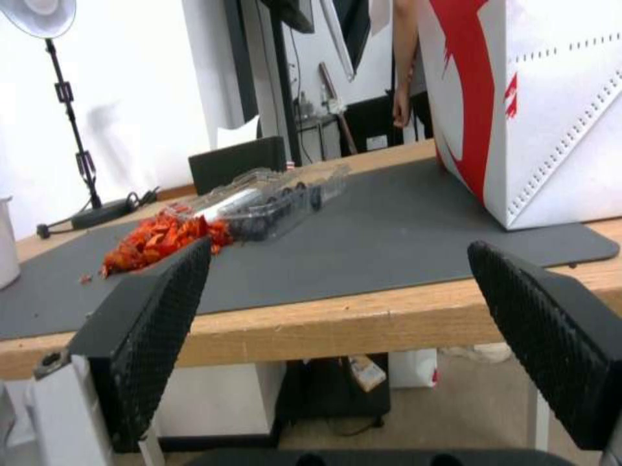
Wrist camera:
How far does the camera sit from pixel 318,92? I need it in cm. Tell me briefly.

The range from the camera to pixel 318,92 is 272 centimeters.

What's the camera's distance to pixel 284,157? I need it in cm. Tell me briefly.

Pixel 284,157 sits 83 centimeters from the camera.

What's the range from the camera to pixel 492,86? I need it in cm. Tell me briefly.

The depth of pixel 492,86 is 25 centimeters.

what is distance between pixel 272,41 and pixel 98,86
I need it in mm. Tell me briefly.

Measured point to point, pixel 272,41 and pixel 98,86 are 620 millimeters apart.

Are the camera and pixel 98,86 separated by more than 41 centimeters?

Yes

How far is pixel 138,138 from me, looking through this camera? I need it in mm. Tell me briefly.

Pixel 138,138 has a depth from the camera of 942 millimeters.

